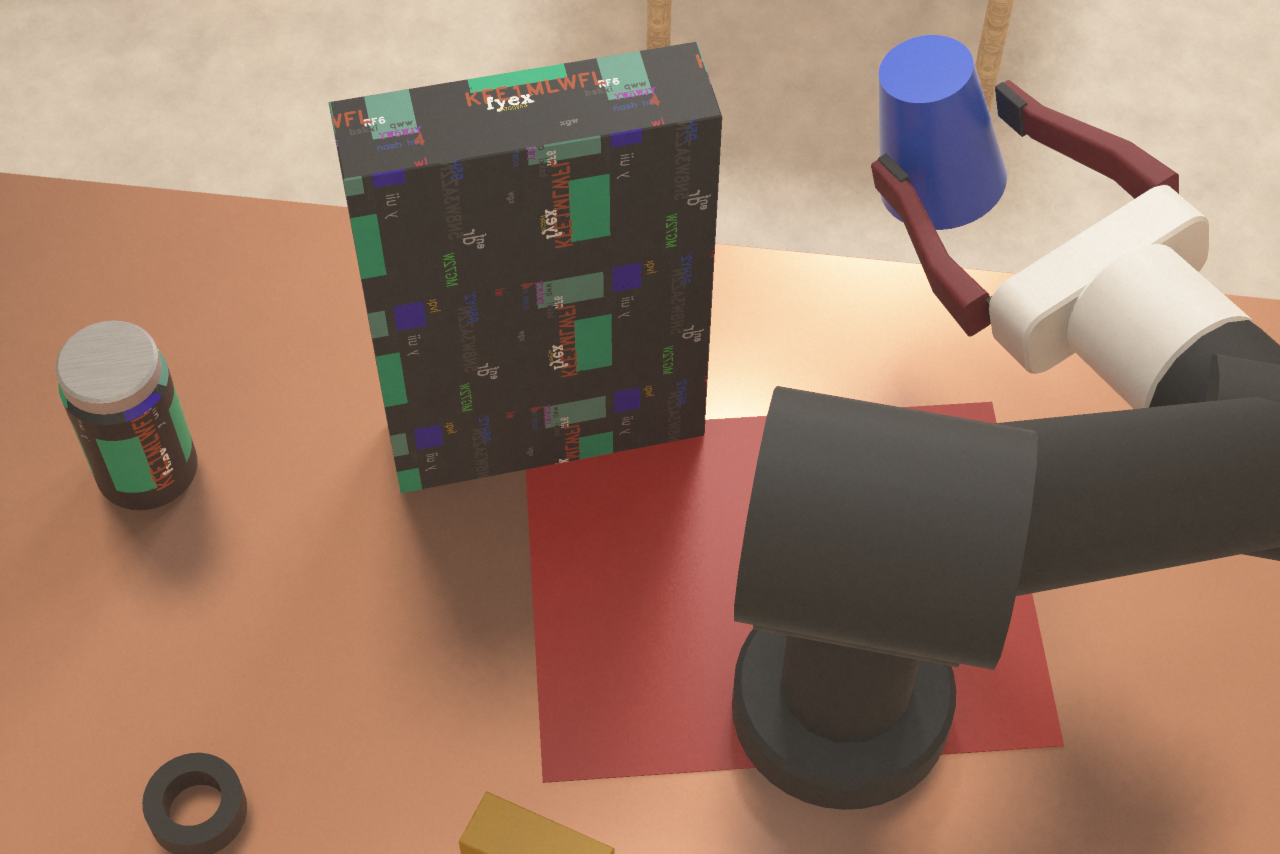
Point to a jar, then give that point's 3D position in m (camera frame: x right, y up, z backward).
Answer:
(126, 415), at (-0.291, 0.007, -1.140)

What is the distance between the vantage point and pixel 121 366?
1.137 m

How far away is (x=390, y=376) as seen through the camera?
3.700ft

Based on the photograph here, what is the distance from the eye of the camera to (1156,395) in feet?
3.284

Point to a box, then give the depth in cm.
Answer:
(537,259), 107.1 cm

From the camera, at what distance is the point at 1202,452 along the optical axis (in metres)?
0.871

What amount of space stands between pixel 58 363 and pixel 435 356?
0.215m

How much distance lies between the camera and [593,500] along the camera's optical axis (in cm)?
122.8

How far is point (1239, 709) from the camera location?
1154 millimetres

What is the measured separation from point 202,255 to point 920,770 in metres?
0.583

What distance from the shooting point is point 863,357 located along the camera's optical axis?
1.289 m

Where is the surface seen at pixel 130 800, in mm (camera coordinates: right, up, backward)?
(-284, -208, -1121)

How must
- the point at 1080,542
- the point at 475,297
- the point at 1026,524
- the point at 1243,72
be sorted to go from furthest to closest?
the point at 1243,72 → the point at 475,297 → the point at 1080,542 → the point at 1026,524

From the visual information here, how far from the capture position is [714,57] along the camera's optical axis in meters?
2.465

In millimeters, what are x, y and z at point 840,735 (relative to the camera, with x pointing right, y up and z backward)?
(109, -168, -1095)

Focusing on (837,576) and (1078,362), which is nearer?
(837,576)

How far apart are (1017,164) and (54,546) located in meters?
1.460

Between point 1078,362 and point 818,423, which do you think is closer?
point 818,423

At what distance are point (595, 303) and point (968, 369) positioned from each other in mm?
291
